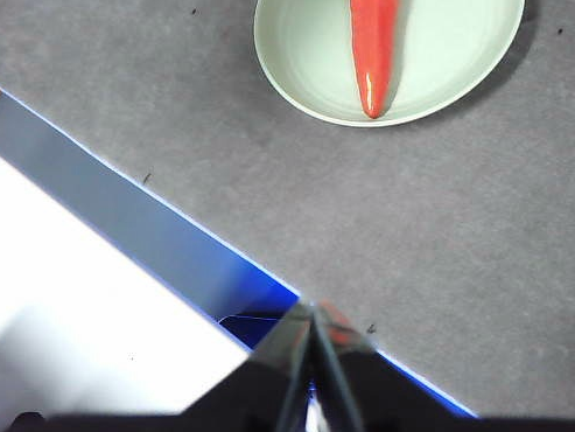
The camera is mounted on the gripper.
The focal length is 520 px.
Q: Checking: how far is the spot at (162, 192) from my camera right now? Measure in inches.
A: about 17 inches
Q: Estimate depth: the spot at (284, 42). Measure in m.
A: about 0.43 meters
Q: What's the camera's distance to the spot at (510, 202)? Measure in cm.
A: about 34 centimeters
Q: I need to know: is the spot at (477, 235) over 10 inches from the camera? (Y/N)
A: Y
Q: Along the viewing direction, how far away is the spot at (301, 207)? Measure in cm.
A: about 39 centimeters
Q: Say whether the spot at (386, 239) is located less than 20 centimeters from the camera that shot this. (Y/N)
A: N
